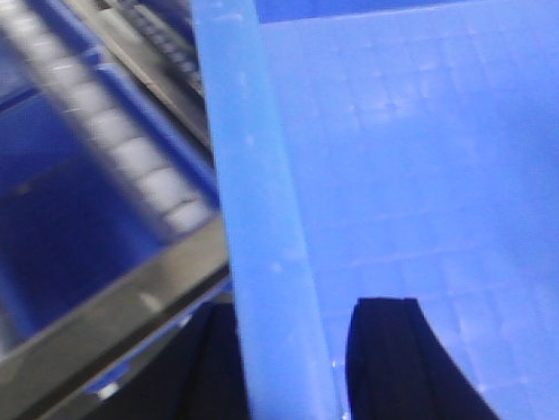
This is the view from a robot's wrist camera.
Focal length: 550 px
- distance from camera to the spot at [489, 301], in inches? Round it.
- Its depth is about 11 inches.
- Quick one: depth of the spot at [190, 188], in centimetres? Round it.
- Depth: 43 centimetres.
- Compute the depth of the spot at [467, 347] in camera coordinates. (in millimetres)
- I'd estimate 240 millimetres.
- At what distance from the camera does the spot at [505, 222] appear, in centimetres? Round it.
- Around 25 centimetres.
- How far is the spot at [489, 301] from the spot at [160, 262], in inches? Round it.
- Estimated: 8 inches.
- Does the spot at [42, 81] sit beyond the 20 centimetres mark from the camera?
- yes
